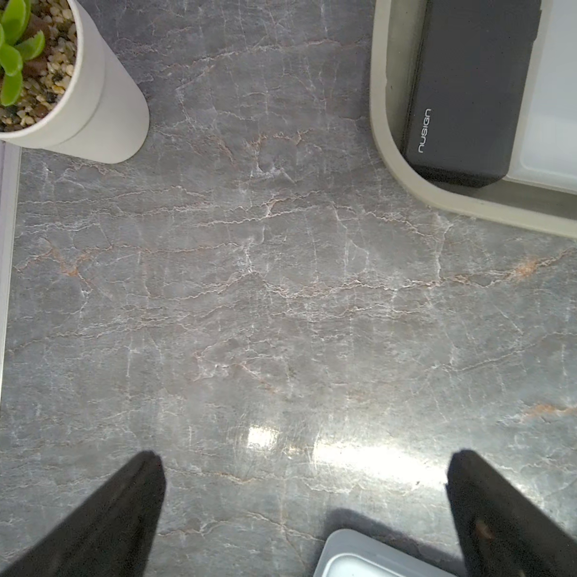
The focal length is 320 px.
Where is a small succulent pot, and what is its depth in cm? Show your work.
Position in the image: (94, 127)
Opposite edges: (11, 143), (120, 62)
Span in pixels = √((120 - 11)² + (143 - 62)²) = 136 px
Actual span ≈ 8.3 cm
Distance from the camera = focal length × actual span / span in pixels = 320 × 8.3 / 136 = 19.5 cm
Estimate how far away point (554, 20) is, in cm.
22.1
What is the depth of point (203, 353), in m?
0.270
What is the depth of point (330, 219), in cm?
25.6
